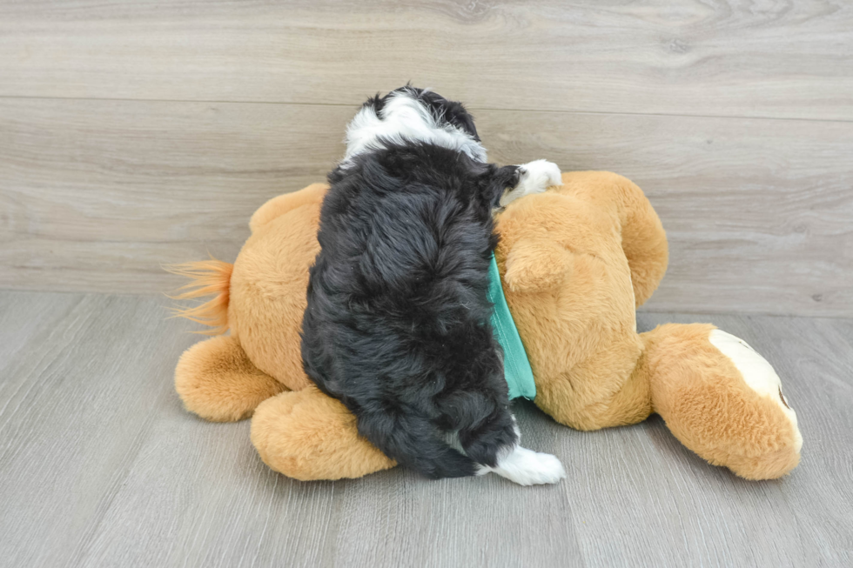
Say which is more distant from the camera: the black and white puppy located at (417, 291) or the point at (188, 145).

the point at (188, 145)

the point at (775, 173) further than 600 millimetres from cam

yes

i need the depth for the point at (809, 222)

782 millimetres

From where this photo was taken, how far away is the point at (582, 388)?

609 millimetres

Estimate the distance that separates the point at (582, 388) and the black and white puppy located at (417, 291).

186 millimetres

